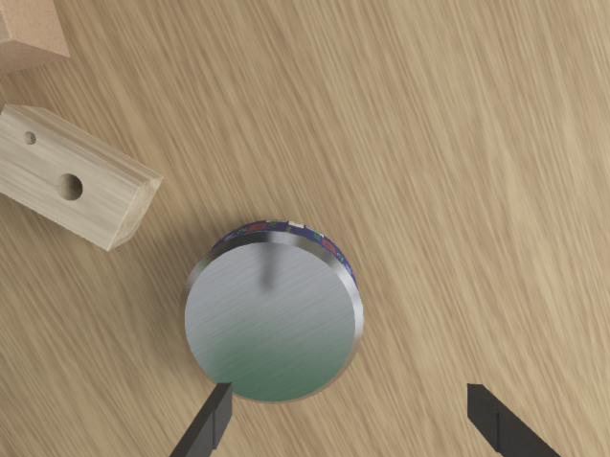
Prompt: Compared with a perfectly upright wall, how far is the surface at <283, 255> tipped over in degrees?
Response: 90

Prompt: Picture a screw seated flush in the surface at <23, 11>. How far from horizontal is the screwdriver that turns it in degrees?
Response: 0

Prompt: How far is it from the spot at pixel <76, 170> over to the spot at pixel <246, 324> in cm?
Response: 10.1

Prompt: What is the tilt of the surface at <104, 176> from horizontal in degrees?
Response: 0

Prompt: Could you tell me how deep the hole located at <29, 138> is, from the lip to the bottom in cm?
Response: 0.5

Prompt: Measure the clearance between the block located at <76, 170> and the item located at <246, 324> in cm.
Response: 3.8

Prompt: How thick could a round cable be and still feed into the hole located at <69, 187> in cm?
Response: 1.2

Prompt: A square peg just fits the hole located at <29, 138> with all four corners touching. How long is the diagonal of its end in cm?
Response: 0.6

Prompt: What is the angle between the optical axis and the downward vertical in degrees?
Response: 12

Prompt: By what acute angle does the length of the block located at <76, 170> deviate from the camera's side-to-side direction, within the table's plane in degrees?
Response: 30

